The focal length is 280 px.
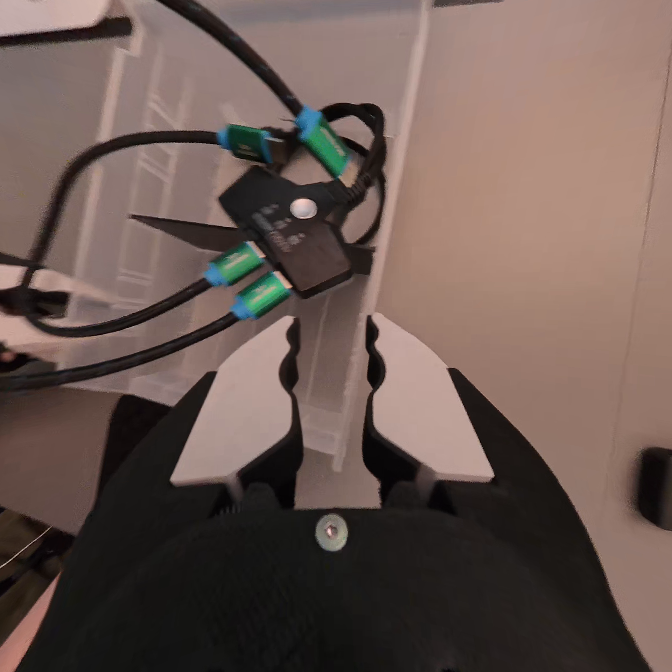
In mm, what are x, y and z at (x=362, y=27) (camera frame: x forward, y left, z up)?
(191, -18, 210)

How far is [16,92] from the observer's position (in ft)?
1.176

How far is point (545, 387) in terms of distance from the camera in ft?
0.747

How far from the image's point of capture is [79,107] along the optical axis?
1.104ft

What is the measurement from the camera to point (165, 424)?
7.5 cm

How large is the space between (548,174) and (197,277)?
0.333 meters

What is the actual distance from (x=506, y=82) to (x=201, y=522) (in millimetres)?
358

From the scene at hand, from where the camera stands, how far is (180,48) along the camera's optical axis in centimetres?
22.5

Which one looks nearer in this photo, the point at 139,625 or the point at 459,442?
the point at 139,625

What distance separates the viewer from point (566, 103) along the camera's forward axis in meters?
0.231

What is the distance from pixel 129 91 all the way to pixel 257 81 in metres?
0.104

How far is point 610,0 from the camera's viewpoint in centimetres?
22.6

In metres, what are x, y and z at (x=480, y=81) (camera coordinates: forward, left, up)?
(0.245, -0.126, 0.222)

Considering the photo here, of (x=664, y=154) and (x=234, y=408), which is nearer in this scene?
(x=234, y=408)

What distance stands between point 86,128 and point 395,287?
410 millimetres

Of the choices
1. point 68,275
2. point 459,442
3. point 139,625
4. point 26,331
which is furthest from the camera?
point 68,275

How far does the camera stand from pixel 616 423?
0.718 ft

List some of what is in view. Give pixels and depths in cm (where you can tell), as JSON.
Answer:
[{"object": "HDMI switch", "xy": [308, 254], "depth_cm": 17.0}, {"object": "clear plastic bin", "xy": [145, 181]}]
